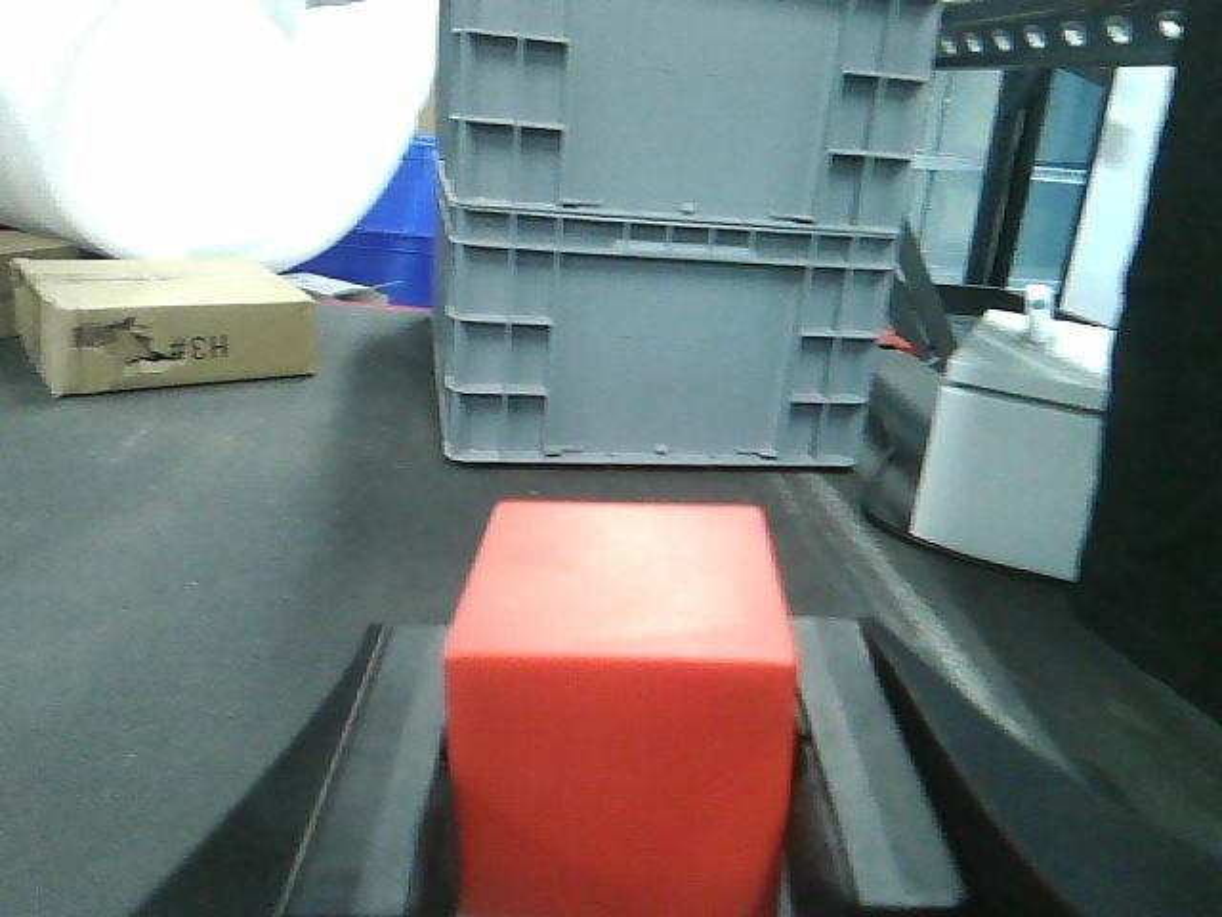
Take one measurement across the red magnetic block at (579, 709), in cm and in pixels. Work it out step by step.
True size ≈ 3.2 cm
Opposite edges: (449, 709), (795, 709)
Apparent size = 795 − 449 = 346 px
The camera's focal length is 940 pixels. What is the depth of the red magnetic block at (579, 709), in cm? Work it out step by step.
Distance from the camera = focal length × true size / apparent size = 940 × 3.2 / 346 = 8.7 cm
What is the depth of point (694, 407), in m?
0.857
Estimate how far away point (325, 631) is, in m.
0.578
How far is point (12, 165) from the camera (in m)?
1.053
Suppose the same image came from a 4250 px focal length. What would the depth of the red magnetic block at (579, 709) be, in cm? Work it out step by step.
Distance from the camera = focal length × true size / apparent size = 4250 × 3.2 / 346 = 39.3 cm
